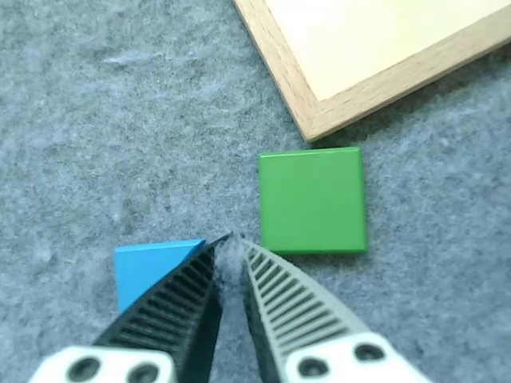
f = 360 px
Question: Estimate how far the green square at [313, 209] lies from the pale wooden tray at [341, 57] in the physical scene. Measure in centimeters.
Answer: about 5.5 cm

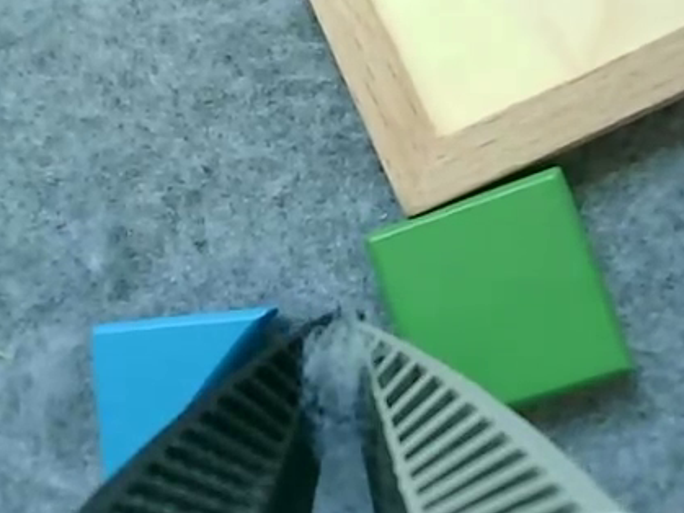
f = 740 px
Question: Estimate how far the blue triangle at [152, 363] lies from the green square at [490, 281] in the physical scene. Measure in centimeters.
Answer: about 6.1 cm

